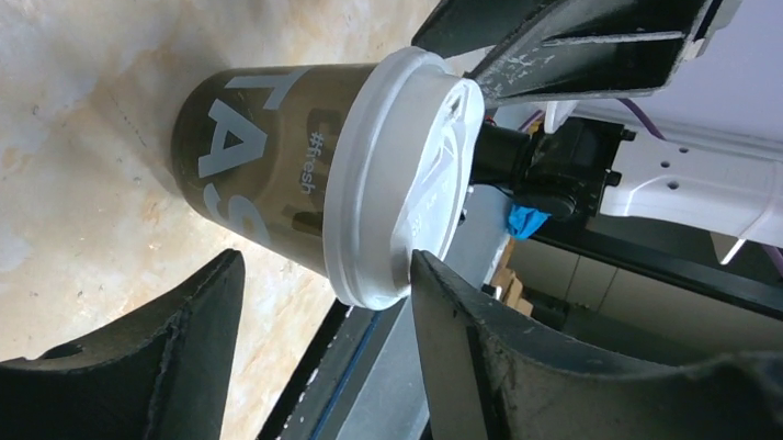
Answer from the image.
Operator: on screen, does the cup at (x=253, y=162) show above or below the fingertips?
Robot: above
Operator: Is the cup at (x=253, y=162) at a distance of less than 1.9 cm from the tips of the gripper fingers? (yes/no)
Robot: no
